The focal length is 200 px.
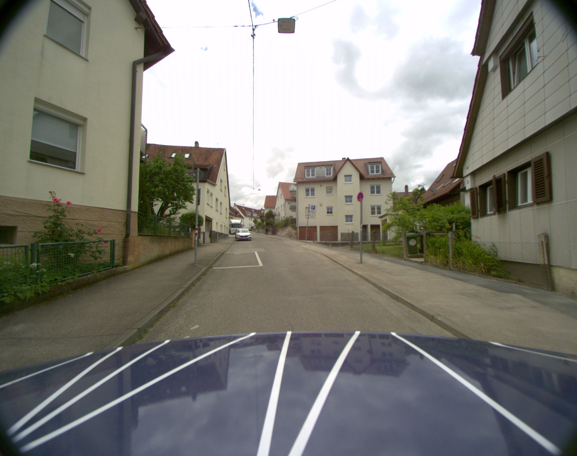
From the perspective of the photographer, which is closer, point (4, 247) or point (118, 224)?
point (4, 247)

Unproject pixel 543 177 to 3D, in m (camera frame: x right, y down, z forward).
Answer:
(5.40, -1.13, 4.30)

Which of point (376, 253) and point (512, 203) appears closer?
point (512, 203)

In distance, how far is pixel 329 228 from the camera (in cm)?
2767

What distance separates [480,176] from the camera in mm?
6659

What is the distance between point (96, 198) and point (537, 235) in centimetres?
1079

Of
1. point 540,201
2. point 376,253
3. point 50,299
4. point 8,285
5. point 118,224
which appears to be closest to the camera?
point 8,285

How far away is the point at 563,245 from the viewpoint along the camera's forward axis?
3.95 meters

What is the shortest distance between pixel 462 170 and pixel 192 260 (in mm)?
11497

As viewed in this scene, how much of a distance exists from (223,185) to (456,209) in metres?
24.4

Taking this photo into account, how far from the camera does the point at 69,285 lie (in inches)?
163

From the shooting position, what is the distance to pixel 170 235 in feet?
31.9

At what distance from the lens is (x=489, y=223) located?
628 centimetres

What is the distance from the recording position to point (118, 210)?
19.2 ft

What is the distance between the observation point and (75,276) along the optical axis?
439cm

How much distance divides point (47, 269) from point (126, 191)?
2590mm

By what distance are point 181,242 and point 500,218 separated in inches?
496

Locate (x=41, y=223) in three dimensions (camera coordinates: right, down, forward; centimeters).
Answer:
(-560, -15, 458)

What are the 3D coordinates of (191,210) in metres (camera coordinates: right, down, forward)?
(-8.83, -1.73, 18.22)

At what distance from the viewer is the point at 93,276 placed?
4814 millimetres

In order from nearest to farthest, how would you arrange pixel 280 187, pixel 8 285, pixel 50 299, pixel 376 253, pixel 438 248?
pixel 8 285
pixel 50 299
pixel 438 248
pixel 376 253
pixel 280 187

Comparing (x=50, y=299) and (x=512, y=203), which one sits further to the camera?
(x=512, y=203)

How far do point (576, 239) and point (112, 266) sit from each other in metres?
10.3
